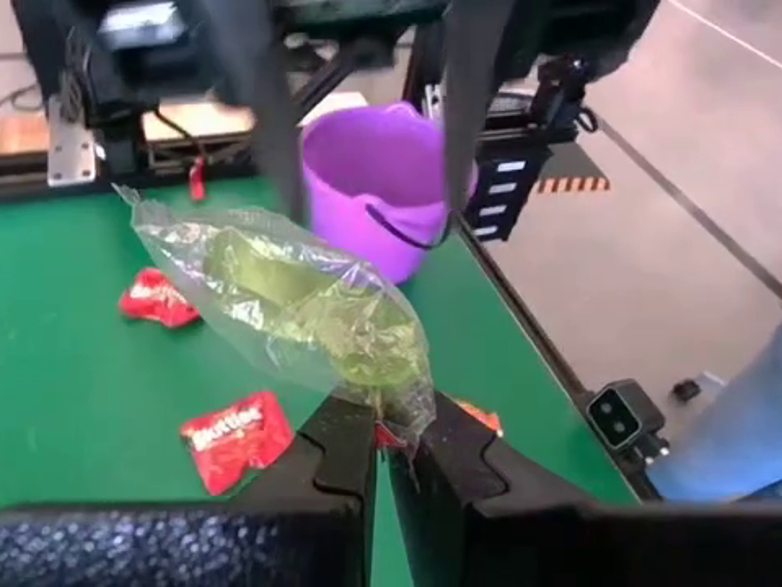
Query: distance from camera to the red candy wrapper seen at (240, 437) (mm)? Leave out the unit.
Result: 419
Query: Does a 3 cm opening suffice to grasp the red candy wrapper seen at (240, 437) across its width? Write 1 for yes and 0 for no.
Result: 0
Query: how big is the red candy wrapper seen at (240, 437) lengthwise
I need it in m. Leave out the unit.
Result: 0.08
